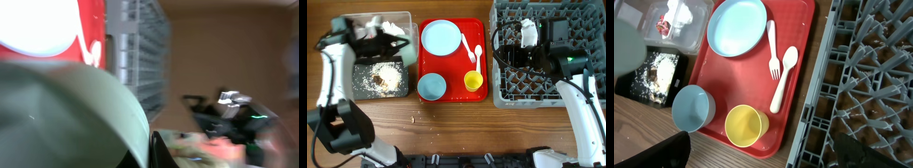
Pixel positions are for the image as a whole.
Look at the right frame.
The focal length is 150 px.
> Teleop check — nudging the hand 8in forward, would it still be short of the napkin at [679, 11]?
yes
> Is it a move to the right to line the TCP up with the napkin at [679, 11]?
no
